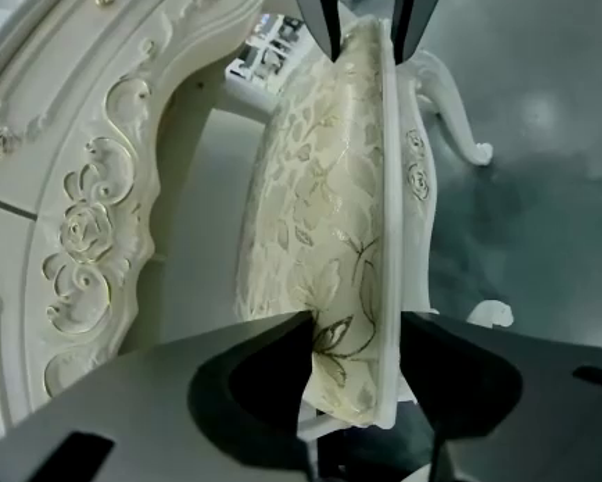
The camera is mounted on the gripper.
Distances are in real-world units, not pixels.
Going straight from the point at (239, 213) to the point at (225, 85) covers 35 cm.
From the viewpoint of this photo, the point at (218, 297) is 55 cm away.
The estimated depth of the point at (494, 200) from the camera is 33 cm.
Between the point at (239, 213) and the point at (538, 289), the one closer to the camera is the point at (538, 289).
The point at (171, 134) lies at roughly 40 cm from the camera.
